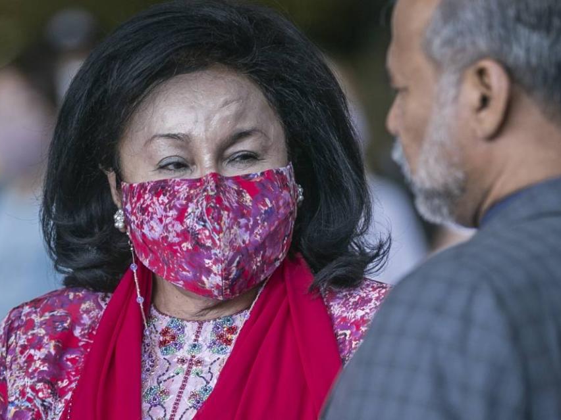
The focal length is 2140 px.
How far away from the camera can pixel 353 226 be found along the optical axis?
583 centimetres

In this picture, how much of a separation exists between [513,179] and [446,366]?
42cm

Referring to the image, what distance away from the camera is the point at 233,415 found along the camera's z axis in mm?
4980

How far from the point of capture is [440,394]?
291 centimetres

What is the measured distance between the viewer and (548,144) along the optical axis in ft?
10.5

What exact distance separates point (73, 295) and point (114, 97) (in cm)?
57

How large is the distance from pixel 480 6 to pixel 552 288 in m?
0.55

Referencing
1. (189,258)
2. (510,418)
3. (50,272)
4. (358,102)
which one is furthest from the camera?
(358,102)

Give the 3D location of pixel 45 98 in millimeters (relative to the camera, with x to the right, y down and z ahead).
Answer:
(-999, -475, 9070)

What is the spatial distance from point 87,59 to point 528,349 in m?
3.06

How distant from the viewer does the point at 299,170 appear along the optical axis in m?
5.82

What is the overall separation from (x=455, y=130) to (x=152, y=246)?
6.90ft

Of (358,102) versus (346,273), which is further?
(358,102)

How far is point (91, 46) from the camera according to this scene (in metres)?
9.35

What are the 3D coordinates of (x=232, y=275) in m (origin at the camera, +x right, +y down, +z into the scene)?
(-0.12, 0.16, 5.16)

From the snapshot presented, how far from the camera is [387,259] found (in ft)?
20.0

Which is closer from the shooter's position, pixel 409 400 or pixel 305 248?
pixel 409 400

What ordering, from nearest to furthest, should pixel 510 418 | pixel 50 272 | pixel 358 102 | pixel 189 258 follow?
pixel 510 418 → pixel 189 258 → pixel 50 272 → pixel 358 102

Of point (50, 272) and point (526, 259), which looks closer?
point (526, 259)

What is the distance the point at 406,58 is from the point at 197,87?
1.96 meters

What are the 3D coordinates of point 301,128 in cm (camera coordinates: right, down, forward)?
(6, -22, 573)

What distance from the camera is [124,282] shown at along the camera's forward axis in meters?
5.67

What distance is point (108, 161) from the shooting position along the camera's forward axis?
5742 mm
